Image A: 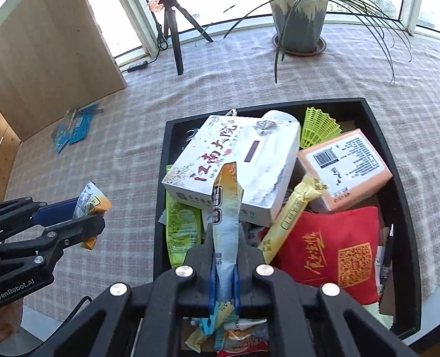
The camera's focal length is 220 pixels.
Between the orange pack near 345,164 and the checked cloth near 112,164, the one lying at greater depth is the checked cloth.
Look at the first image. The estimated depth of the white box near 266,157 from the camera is 20.5 cm.
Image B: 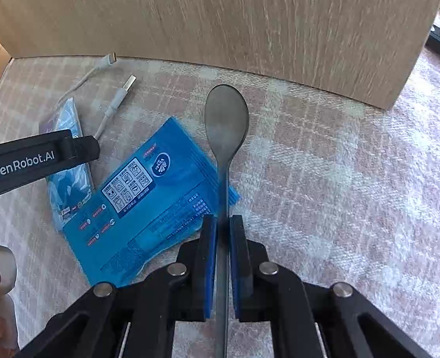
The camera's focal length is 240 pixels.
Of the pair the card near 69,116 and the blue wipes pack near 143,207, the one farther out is the card.
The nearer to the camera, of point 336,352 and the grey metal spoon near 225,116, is point 336,352.
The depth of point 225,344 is 11.6 cm.
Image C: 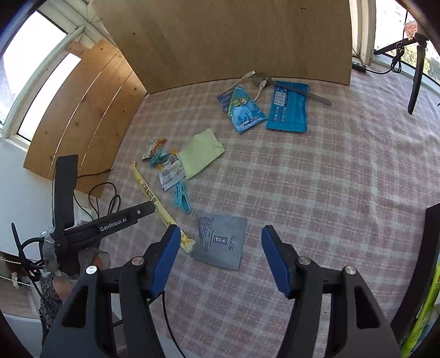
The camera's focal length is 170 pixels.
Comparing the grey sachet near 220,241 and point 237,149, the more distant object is point 237,149.
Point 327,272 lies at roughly 6.5 cm from the camera.
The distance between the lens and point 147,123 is 40.1 cm.
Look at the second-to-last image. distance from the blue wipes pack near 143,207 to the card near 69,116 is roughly 10.8 cm
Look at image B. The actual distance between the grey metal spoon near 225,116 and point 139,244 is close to 9.3 cm.
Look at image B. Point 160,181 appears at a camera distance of 14.4 cm.
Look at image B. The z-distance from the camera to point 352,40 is 8.5 cm.
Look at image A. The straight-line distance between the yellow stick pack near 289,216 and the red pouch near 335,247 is 5.1 cm.
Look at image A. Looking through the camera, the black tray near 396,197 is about 20.3 cm away.
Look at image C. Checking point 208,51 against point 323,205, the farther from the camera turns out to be point 208,51.
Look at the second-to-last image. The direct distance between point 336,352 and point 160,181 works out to 12.6 cm.
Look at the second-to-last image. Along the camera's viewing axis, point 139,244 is 14.0 cm out.
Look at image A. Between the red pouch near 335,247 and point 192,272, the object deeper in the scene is the red pouch near 335,247.
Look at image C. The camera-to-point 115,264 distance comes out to 30.4 cm.
